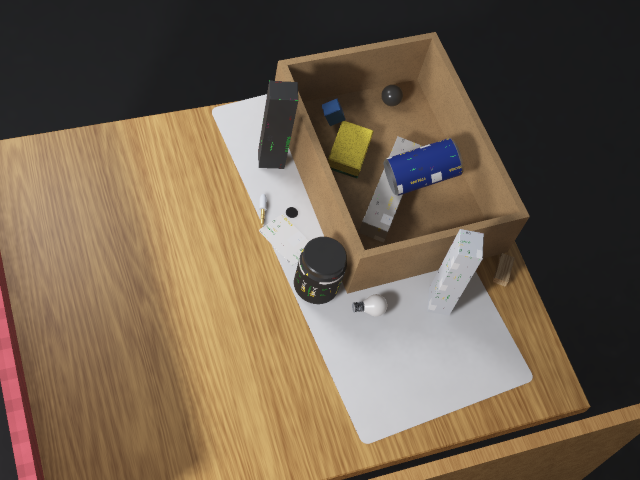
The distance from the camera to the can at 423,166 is 1.67 m.
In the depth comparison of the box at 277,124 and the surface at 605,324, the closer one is the box at 277,124.
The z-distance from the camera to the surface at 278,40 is 2.97 m.
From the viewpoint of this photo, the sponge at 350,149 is 1.77 m away.
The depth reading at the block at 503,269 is 1.71 m.
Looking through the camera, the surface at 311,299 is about 1.62 m away.
